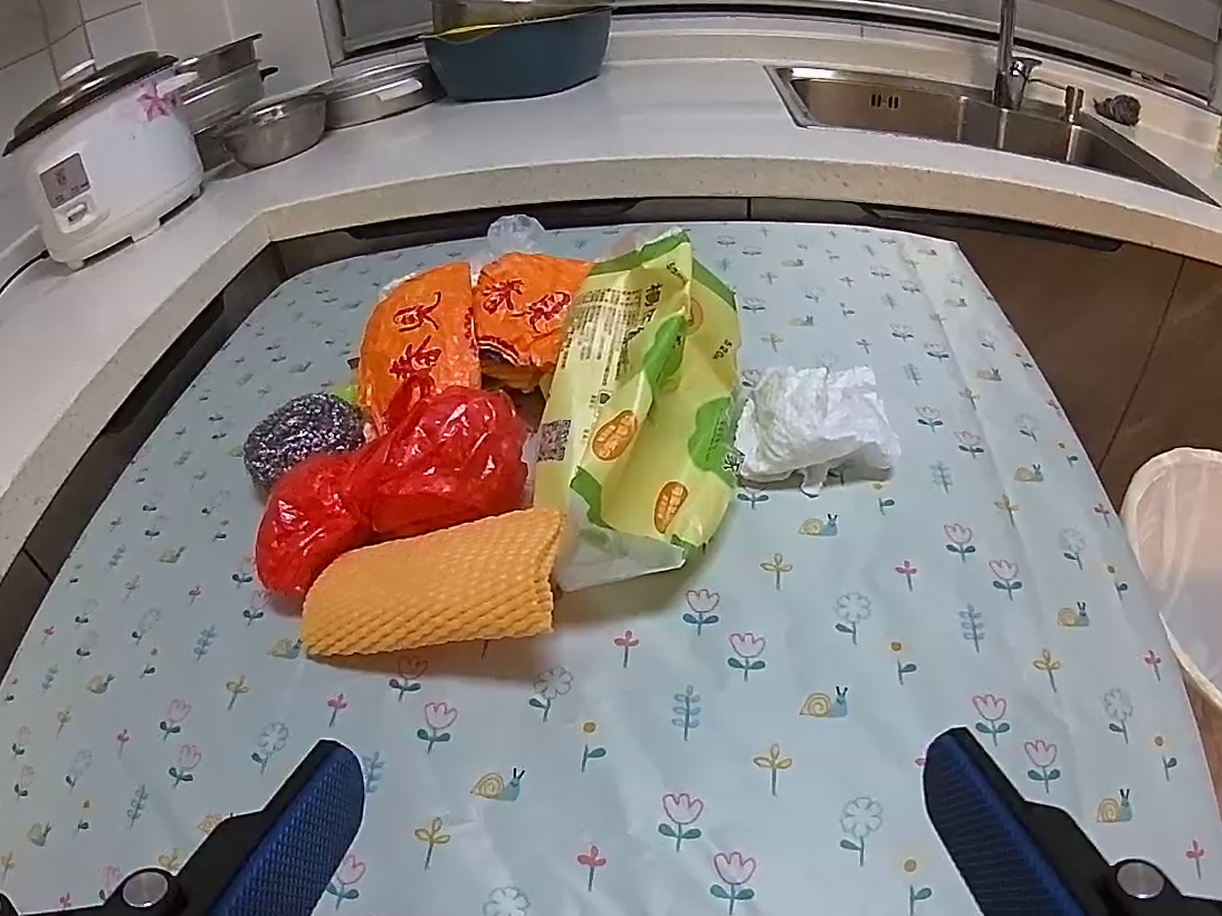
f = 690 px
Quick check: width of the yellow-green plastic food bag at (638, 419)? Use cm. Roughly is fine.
I'd put it at 9 cm.

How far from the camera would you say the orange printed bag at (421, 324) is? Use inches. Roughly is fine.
The camera is 15 in from the orange printed bag at (421, 324).

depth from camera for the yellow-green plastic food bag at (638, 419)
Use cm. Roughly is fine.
About 27 cm.

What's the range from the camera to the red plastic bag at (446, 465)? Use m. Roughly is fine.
0.30 m or so.

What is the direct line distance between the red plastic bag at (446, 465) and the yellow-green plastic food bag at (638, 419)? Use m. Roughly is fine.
Estimated: 0.09 m.

